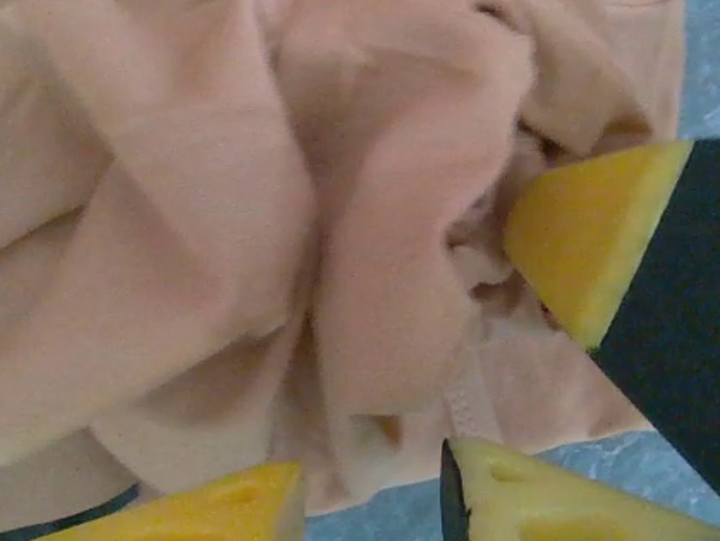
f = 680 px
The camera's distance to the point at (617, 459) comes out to 0.250 meters.
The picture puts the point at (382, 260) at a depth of 0.092 meters.
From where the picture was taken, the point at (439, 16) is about 0.103 meters away.
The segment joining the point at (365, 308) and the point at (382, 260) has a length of 0.007 meters.
